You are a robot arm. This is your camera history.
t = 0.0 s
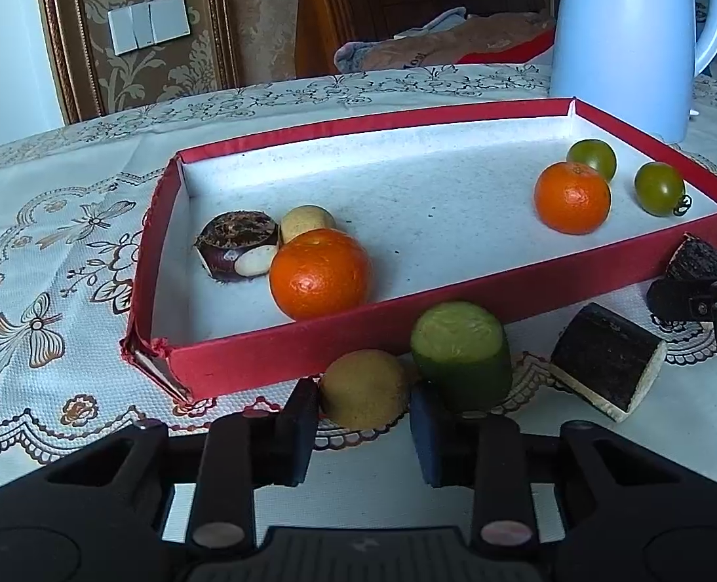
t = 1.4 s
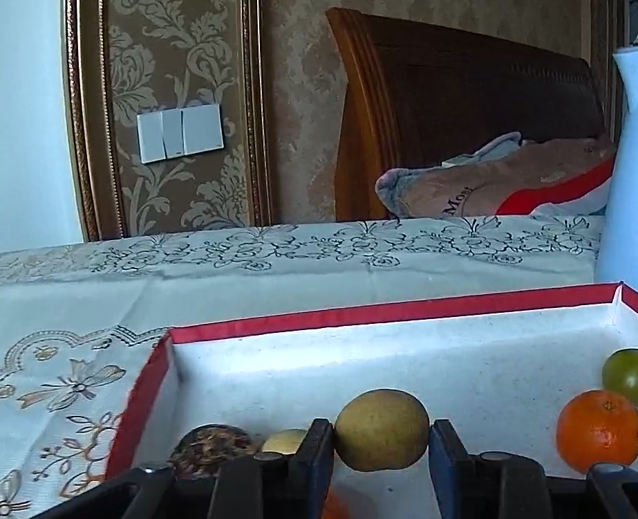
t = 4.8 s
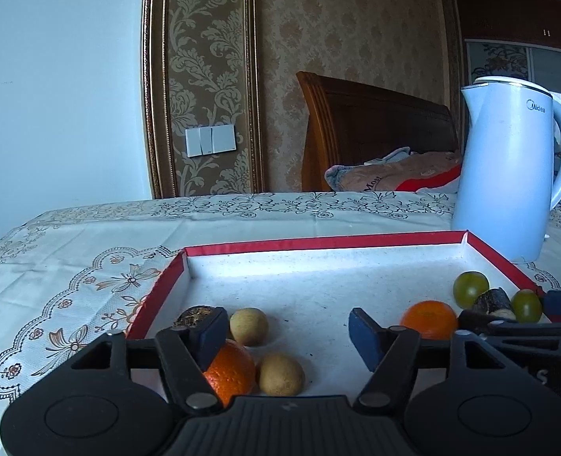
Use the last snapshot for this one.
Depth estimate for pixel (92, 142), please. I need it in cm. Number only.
73.3
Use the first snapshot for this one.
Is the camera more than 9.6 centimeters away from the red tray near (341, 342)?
Yep
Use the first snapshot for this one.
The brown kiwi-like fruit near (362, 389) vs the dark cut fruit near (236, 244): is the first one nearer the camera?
Yep
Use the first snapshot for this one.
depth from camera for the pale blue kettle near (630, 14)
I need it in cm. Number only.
33.0
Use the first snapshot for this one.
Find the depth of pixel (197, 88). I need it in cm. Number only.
95.6
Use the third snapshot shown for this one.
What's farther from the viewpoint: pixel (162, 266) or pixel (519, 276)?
pixel (162, 266)
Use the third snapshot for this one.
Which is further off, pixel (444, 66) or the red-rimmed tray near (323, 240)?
pixel (444, 66)
